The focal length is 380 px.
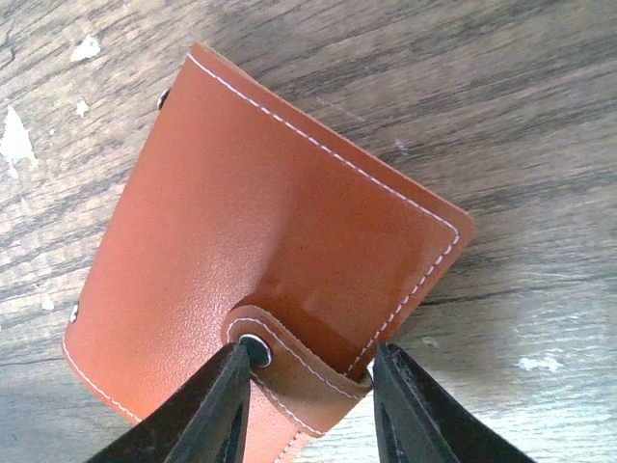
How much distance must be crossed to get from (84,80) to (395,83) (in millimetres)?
90

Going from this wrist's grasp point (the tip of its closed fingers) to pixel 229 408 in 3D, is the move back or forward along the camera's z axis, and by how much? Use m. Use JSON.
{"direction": "back", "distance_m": 0.019}

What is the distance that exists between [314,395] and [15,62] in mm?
133

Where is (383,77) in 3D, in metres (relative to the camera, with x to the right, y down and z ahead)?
(0.018, -0.036, 0.087)

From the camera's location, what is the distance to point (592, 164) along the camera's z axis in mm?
79

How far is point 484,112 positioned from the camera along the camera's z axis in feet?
0.270

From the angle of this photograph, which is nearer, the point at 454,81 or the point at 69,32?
the point at 454,81

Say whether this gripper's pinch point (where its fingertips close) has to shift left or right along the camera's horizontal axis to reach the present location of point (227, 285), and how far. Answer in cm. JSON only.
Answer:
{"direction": "left", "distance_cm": 2.1}

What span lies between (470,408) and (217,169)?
0.090 m

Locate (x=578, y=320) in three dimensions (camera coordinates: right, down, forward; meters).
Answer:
(0.064, 0.021, 0.087)

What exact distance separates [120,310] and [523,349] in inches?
4.14

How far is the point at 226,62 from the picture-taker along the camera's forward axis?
0.081 metres

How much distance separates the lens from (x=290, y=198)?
82mm

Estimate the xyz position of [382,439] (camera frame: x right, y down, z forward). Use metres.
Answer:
(0.017, 0.048, 0.086)

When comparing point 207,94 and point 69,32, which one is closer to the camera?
point 207,94

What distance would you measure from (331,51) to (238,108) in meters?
0.027

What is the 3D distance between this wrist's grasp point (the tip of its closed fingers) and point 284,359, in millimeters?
11

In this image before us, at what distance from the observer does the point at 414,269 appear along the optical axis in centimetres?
8.1

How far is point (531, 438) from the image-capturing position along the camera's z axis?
97 mm

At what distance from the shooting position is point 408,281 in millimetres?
82

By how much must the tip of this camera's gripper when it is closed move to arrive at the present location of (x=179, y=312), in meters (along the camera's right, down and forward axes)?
(-0.034, -0.014, 0.001)

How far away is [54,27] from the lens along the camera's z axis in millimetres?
108

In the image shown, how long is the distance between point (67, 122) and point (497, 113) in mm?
121

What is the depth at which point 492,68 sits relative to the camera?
0.080m

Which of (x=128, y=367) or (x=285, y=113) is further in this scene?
(x=128, y=367)
